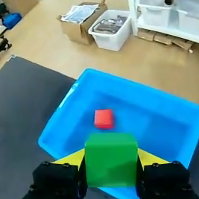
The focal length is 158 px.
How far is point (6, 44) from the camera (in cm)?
169.5
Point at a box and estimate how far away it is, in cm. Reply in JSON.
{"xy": [183, 135], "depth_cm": 26.0}
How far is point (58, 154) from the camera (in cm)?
21.8
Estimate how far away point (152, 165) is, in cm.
8.6
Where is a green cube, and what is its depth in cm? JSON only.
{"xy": [111, 158], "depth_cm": 9.4}
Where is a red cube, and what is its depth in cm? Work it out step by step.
Location: (104, 118)
Edges: (94, 119), (114, 119)
Apparent span = 114 - 94 = 20 px
True span: about 3.6 cm
Distance = focal length * true span / apparent span = 158 * 3.6 / 20 = 28.4 cm
